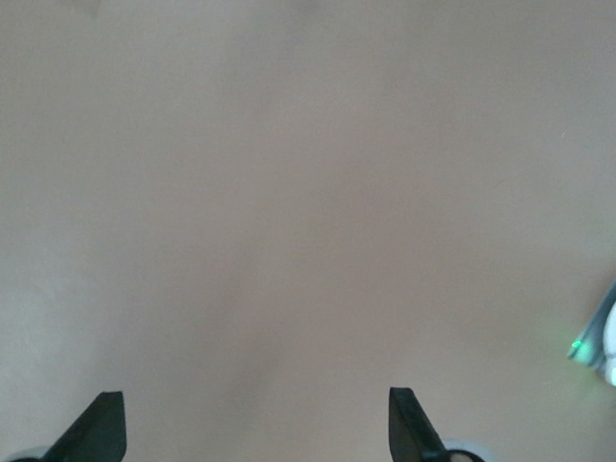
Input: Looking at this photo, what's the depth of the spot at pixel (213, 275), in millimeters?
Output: roughly 401 mm
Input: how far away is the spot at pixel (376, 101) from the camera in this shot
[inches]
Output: roughly 16.1 in
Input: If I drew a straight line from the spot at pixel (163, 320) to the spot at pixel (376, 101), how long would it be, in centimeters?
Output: roughly 27.6 cm
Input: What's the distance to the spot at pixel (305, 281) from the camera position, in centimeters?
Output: roughly 42.9 cm
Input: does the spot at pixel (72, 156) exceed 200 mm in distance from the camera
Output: yes
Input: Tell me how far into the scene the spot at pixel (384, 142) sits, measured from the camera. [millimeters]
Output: roughly 420 mm
